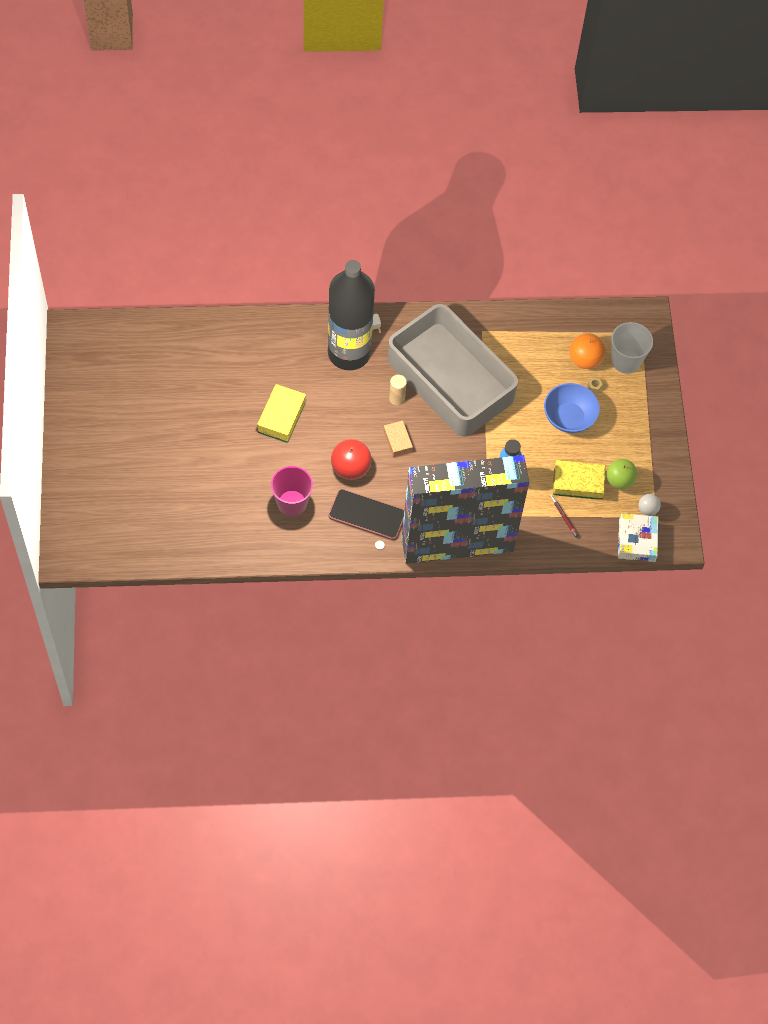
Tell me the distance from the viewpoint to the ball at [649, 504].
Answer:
about 3.79 m
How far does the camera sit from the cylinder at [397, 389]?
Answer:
about 3.85 m
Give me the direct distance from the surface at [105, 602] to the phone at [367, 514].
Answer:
about 0.86 m
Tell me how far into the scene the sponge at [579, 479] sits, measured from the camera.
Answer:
about 3.82 m
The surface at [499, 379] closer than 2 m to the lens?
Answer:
no
